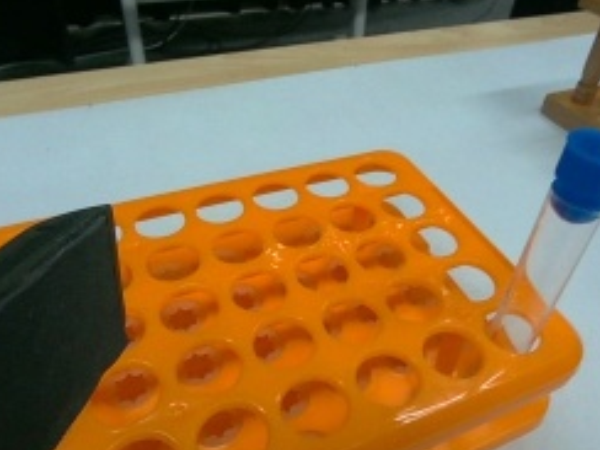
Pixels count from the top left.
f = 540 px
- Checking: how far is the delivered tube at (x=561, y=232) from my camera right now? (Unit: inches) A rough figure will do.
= 5
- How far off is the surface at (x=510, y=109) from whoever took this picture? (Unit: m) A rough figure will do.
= 0.38
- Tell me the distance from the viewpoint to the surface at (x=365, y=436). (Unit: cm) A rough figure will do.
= 14
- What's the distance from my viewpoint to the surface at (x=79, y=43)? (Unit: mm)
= 1939
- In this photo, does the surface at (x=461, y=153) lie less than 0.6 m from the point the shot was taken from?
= yes
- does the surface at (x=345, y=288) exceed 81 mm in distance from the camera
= yes
